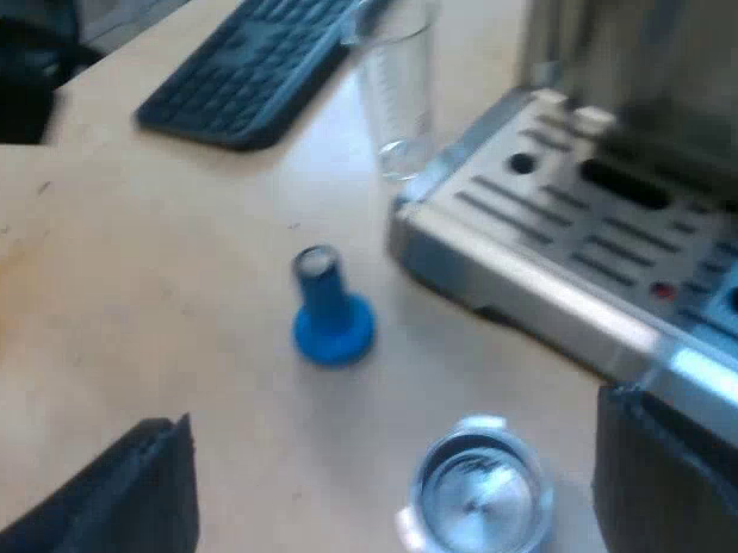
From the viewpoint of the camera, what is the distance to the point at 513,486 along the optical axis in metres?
0.33

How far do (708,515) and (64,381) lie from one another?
441 mm

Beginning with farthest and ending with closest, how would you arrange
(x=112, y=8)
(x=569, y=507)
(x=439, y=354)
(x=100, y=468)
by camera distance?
(x=112, y=8) > (x=439, y=354) > (x=569, y=507) > (x=100, y=468)

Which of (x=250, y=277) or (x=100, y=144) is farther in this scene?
(x=100, y=144)

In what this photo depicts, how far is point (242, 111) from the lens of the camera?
56.8 cm

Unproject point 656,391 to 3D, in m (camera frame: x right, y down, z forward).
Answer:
(0.142, 0.057, 0.360)

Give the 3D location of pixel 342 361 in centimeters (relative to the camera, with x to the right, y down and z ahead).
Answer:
(-1.5, 5.0, 42.7)

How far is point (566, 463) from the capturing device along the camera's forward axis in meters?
0.38

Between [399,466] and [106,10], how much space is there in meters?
2.07

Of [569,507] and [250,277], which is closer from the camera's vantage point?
[569,507]

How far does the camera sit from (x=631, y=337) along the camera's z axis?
355mm

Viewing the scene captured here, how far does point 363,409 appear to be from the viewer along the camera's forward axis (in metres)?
0.41

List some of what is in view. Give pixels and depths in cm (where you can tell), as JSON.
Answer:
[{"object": "holder", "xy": [478, 497], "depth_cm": 32.6}, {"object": "dark keyboard", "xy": [250, 62], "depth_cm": 60.9}, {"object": "tamper", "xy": [330, 306], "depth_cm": 40.5}, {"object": "glass", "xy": [398, 87]}]

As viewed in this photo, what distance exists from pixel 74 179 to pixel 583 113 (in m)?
0.38

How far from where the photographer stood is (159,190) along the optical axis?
0.55 m

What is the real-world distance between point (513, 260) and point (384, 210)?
0.446 feet

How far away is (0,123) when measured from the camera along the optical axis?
0.22 metres

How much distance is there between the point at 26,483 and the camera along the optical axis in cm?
41.8
